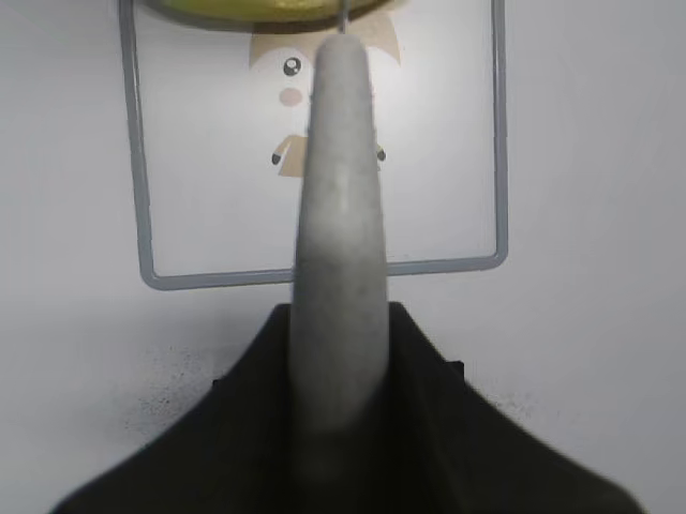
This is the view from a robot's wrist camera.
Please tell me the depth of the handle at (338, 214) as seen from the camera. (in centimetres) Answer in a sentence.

From the viewpoint of this photo, the handle at (338, 214) is 9.3 cm away.

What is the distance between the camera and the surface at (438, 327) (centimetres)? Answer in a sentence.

Along the camera's viewing axis, the surface at (438, 327) is 33.4 cm out.

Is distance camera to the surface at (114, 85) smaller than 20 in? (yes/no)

Yes.

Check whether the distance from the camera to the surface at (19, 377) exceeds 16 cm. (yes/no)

Yes.

